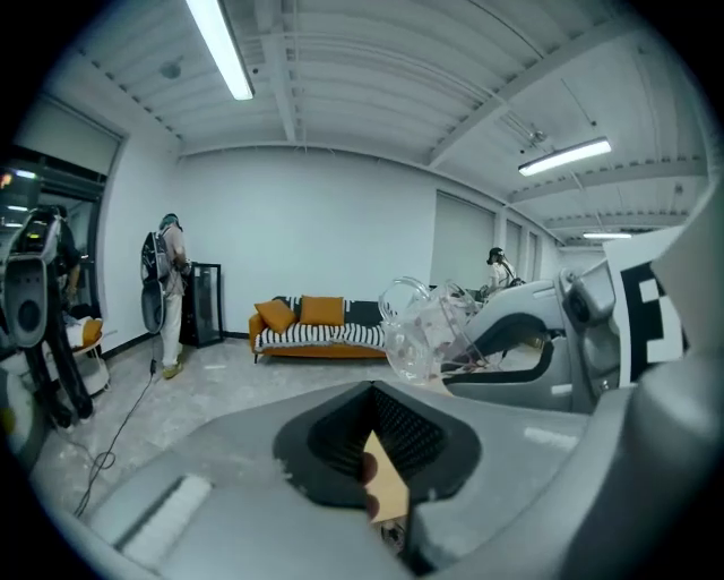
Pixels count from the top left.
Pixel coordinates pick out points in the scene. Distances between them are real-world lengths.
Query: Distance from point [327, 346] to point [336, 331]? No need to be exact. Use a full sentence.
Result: A straight line from point [336, 331] to point [327, 346] would be 0.2 meters long.
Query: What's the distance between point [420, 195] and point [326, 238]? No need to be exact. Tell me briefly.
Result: The distance from point [420, 195] to point [326, 238] is 1.5 meters.
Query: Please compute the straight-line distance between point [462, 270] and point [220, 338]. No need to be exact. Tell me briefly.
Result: As the crow flies, point [462, 270] to point [220, 338] is 3.8 meters.
